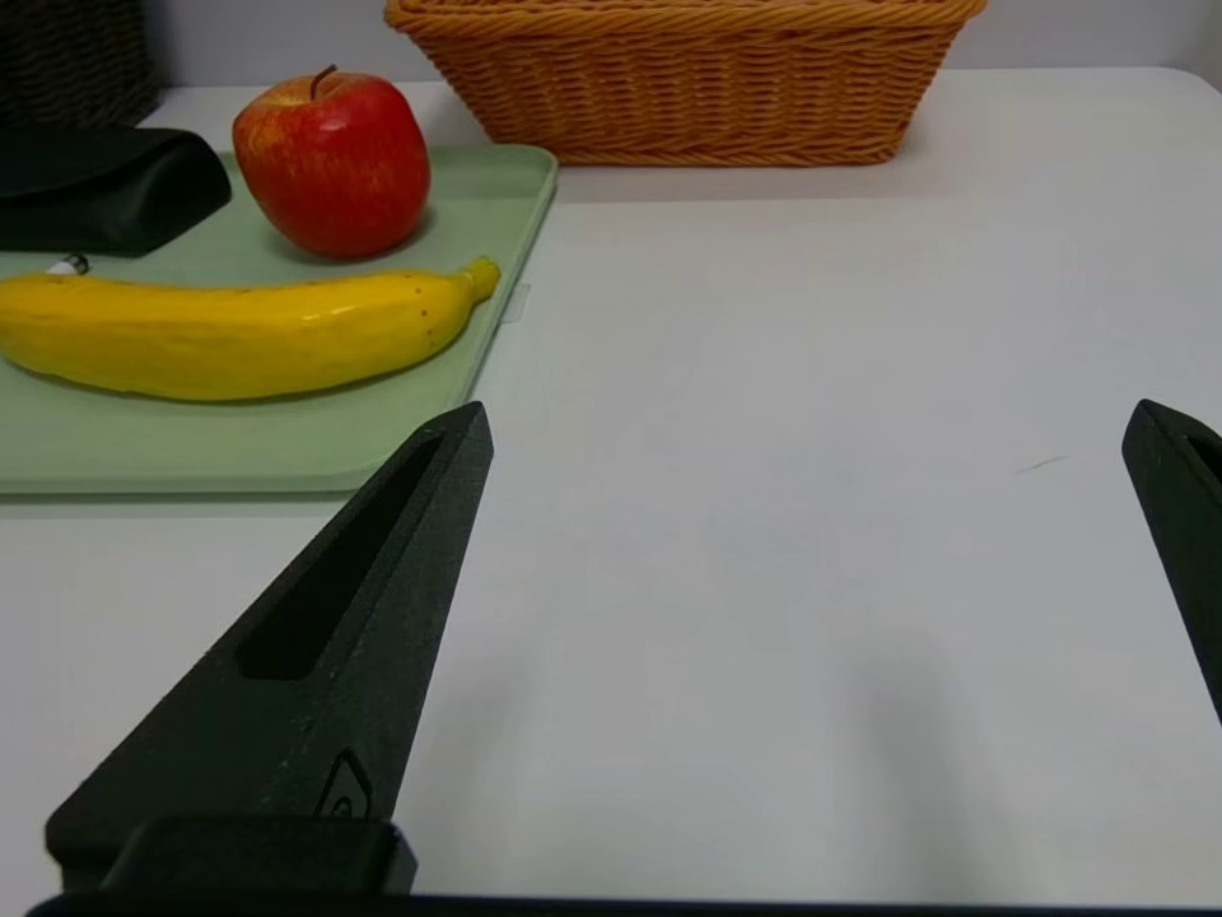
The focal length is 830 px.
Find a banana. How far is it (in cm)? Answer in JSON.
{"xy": [175, 341], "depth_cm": 28.4}
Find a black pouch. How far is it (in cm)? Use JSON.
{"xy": [40, 189], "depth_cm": 37.9}
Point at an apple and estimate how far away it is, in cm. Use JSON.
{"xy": [327, 135], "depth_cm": 33.9}
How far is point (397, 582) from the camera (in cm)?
8.6
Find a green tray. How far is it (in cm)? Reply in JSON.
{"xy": [17, 434], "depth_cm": 29.7}
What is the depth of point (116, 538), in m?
0.257
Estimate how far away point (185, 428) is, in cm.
29.7
